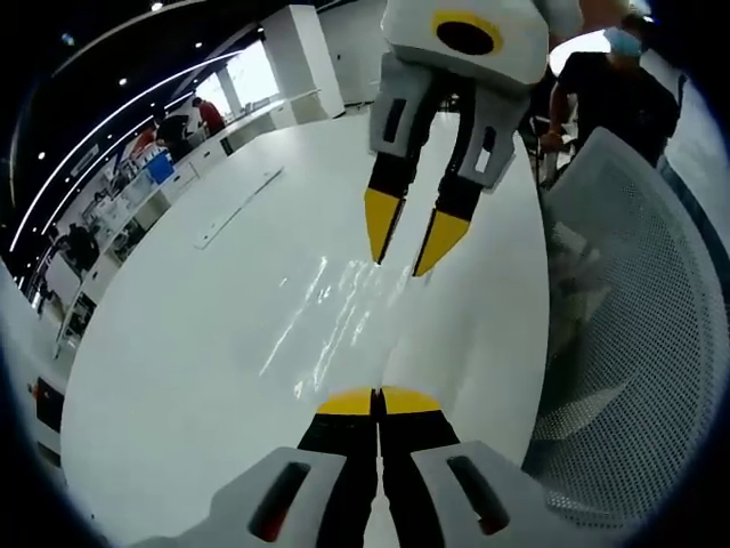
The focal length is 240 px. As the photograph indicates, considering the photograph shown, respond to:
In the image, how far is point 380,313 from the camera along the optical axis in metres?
0.246

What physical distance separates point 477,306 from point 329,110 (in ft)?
15.579

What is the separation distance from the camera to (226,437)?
7.00 inches

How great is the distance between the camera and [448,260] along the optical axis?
0.886 ft

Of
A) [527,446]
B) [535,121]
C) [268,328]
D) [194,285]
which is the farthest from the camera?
[535,121]

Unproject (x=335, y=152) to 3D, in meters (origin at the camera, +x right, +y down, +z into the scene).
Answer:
(-0.091, -0.312, 0.562)

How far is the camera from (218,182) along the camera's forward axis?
2.287 feet

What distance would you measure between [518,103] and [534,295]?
0.197m

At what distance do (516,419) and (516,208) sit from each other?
0.286m

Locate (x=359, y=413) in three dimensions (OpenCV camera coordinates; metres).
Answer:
(-0.004, 0.054, 0.082)

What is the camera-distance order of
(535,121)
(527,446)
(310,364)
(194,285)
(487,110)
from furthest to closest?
(535,121) → (194,285) → (310,364) → (527,446) → (487,110)

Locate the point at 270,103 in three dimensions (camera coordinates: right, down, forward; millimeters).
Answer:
(-2003, -3401, 3623)

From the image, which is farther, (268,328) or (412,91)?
(268,328)

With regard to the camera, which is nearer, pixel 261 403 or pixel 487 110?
pixel 487 110

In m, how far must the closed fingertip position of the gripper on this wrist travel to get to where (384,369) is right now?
0.091

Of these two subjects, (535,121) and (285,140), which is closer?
(285,140)

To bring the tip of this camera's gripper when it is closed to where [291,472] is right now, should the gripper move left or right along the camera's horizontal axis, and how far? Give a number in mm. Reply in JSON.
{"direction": "left", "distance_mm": 19}

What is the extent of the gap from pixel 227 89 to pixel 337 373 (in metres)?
6.413

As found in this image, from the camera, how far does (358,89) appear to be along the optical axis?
4028 mm

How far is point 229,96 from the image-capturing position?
3729 millimetres

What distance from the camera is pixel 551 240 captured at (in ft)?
0.868

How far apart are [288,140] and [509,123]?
2.940 feet

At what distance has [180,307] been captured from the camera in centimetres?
32.0

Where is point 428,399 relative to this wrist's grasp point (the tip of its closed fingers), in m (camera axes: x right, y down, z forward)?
(0.027, 0.002, -0.034)

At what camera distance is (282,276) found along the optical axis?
0.309m

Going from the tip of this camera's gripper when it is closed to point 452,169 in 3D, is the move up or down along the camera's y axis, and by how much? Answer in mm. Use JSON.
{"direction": "up", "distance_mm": 109}

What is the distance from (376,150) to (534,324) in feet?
0.696
